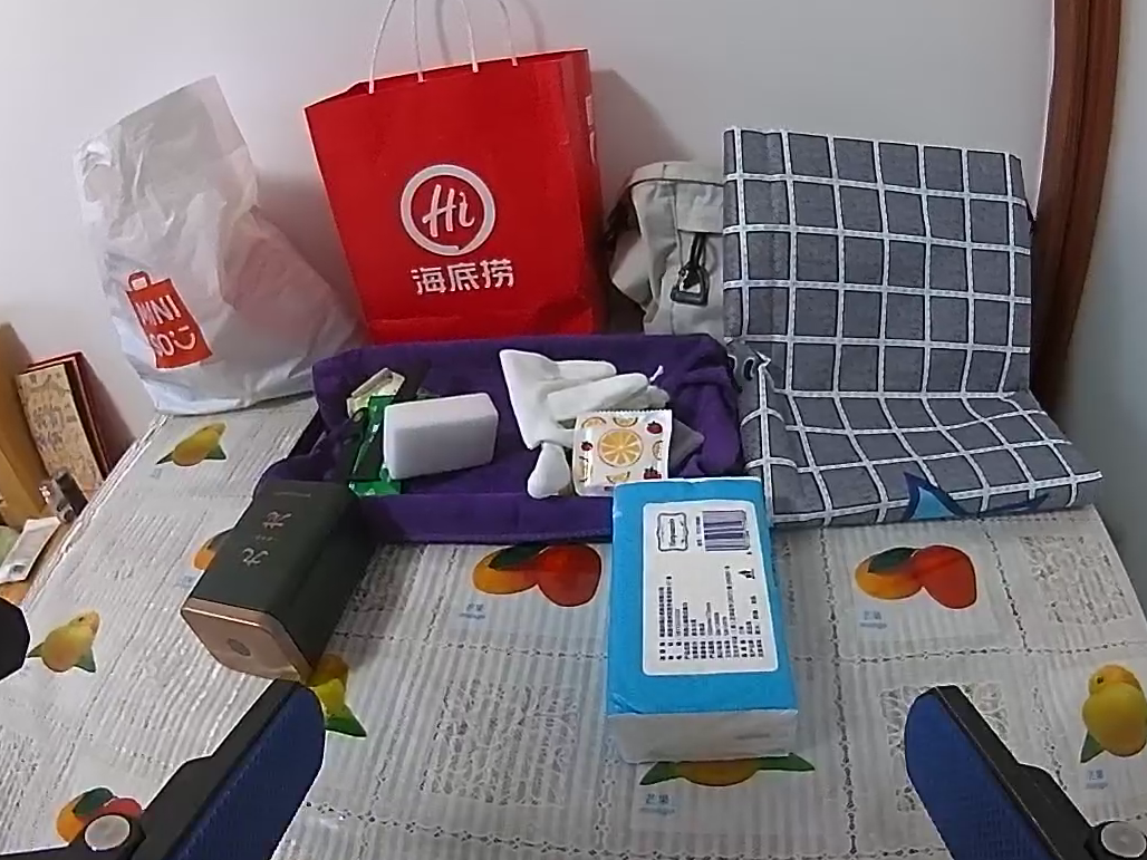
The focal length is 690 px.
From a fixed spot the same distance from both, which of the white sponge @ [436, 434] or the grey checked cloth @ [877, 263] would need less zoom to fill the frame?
the grey checked cloth

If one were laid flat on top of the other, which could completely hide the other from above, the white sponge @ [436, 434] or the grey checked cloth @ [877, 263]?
the grey checked cloth

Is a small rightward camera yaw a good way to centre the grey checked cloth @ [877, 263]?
yes

